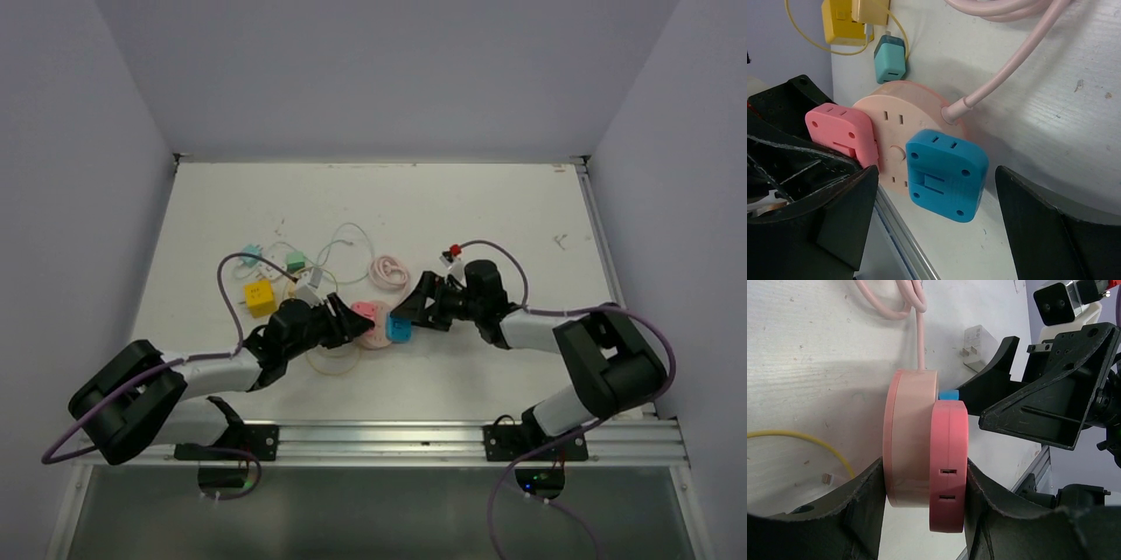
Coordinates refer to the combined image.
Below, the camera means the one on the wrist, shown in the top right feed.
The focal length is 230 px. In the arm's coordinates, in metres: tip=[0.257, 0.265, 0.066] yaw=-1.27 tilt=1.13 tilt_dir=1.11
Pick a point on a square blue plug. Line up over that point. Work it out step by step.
Square blue plug: at (947, 175)
Going straight down, the gripper lands at: (936, 171)
Offset right in the image ≈ 0.009 m
Offset up in the image ≈ -0.001 m
Image right, in the arm's axes = (cos(yaw), sin(yaw)) = (cos(-1.27), sin(-1.27)) = (0.296, -0.955)
Image up, in the arm's axes = (-sin(yaw), cos(yaw)) = (0.955, 0.296)
Move = offset right × image right + offset up × image up = 0.009 × (0.296, -0.955) + (-0.001) × (0.955, 0.296) = (0.002, -0.009) m
Goal = tip + move = (0.257, 0.265) + (0.002, -0.009) = (0.259, 0.256) m
Distance to move = √(0.002² + (-0.009)²) = 0.009 m
Already lined up (within 0.02 m)? 0.009 < 0.02, so yes
